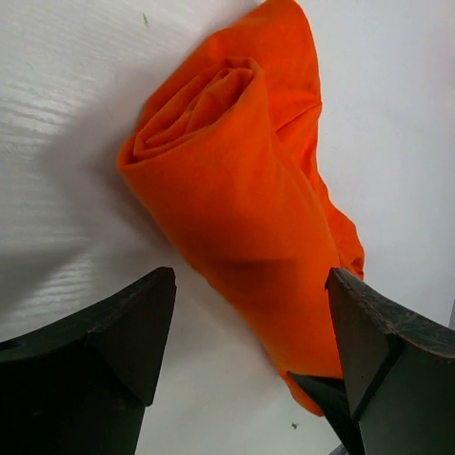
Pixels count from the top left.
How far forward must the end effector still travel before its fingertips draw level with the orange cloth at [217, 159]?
1.0 in.
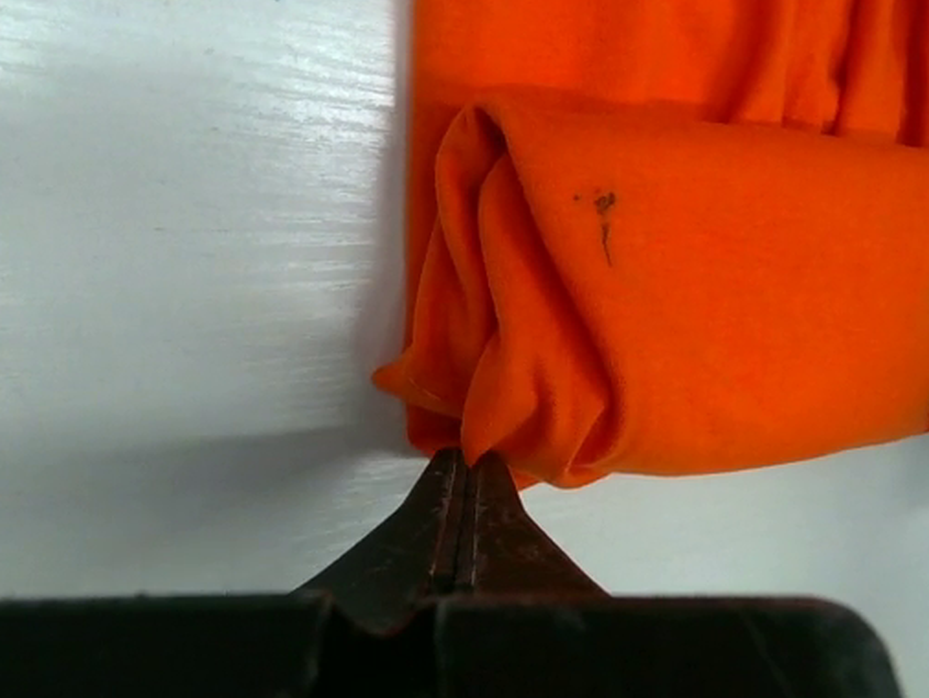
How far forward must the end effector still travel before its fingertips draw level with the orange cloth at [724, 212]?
1.7 in.
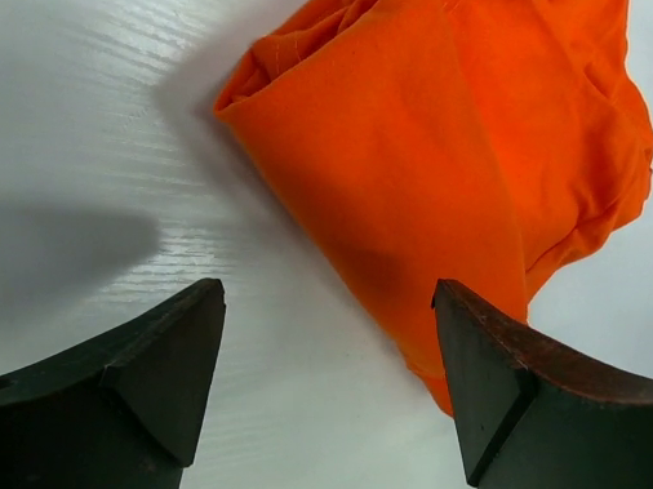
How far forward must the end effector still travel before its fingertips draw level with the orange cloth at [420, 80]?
2.7 in.
